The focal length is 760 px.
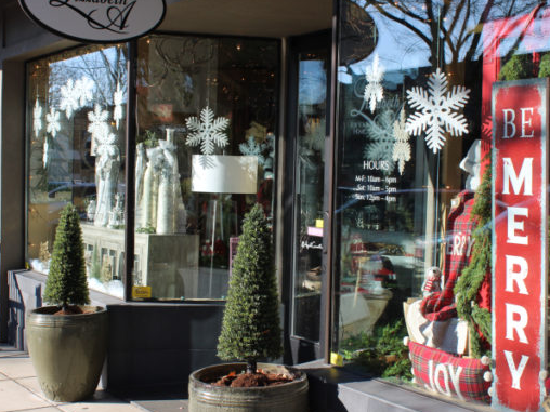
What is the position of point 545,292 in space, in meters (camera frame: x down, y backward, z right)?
(0.41, -3.58, 1.27)

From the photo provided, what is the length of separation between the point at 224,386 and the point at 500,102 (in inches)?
79.7

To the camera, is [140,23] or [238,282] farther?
[140,23]

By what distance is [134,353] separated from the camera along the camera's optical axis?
633 cm

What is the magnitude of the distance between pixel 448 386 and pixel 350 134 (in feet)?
5.48

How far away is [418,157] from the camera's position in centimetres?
440

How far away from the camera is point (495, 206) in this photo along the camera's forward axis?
3838mm

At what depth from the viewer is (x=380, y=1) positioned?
4.60 meters

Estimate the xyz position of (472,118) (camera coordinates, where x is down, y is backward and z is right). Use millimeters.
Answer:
(-461, -4028, 1039)

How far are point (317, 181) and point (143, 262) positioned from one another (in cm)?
168

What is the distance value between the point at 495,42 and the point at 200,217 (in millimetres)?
3417

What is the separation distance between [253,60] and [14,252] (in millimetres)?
3785

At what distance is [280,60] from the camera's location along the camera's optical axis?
21.8 ft

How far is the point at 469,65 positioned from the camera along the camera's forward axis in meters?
4.06

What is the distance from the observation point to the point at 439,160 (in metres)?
4.24

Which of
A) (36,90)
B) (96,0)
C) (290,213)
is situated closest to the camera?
(96,0)

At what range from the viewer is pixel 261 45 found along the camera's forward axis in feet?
21.9

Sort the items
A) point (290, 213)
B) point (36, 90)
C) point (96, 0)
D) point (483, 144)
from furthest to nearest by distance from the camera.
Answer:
point (36, 90)
point (290, 213)
point (96, 0)
point (483, 144)

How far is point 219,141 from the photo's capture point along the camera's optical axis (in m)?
6.65

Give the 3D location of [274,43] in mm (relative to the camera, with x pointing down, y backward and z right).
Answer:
(-1413, -6676, -5)

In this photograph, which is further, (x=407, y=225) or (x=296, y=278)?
(x=296, y=278)

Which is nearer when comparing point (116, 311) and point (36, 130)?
point (116, 311)

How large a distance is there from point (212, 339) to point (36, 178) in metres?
3.30
